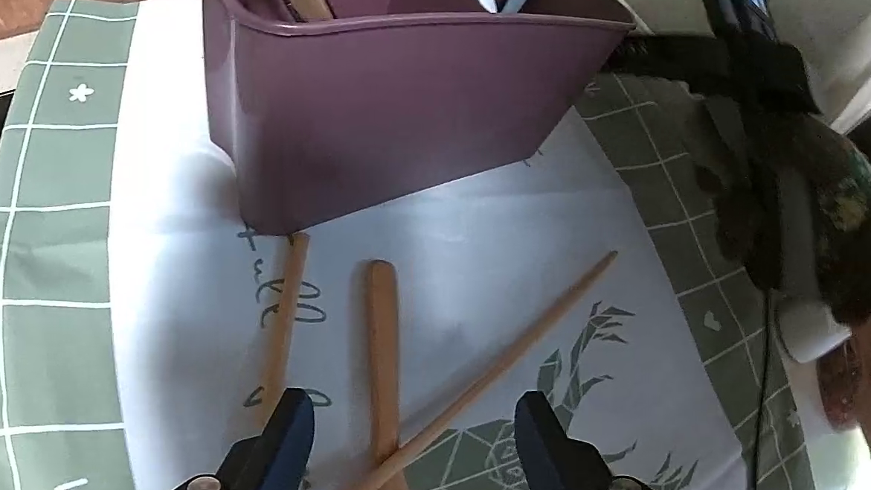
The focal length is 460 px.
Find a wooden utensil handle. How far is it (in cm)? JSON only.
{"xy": [382, 278], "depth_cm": 19.5}
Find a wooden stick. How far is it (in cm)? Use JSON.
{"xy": [511, 356], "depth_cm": 20.0}
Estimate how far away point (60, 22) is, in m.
0.183
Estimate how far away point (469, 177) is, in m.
0.241
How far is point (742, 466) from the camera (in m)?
0.210
